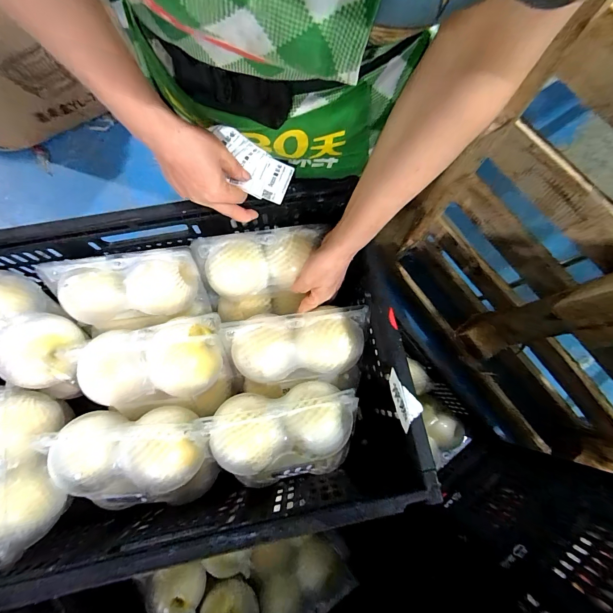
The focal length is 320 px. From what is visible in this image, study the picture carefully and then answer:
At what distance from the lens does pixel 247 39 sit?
19.1 cm

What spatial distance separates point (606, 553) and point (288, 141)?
664mm

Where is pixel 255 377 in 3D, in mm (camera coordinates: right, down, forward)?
(-68, 95, 438)

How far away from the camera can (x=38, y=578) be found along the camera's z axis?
0.322m

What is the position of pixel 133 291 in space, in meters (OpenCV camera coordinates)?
(-0.237, -0.021, 0.446)

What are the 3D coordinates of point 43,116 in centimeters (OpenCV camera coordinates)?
(-94.8, -68.3, 116.9)

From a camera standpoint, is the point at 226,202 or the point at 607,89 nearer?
the point at 226,202

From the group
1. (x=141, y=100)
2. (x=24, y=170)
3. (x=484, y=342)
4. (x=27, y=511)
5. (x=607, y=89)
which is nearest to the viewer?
(x=141, y=100)

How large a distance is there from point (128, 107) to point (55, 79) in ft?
4.363

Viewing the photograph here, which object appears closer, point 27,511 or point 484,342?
point 27,511

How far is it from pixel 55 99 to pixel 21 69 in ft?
0.372

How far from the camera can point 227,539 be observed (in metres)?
0.326

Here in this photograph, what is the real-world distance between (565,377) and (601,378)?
183mm

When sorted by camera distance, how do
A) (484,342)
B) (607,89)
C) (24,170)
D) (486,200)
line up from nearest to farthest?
(607,89) < (486,200) < (484,342) < (24,170)

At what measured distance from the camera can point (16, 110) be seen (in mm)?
1087

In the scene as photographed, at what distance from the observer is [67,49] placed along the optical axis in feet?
0.816

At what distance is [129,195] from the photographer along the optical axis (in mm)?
1221

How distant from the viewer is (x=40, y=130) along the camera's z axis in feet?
3.959

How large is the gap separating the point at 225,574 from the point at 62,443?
383 millimetres

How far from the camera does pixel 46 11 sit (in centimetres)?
23.2

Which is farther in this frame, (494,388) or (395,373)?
(494,388)

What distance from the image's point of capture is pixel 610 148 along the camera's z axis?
130.3 centimetres

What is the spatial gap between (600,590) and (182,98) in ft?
2.518
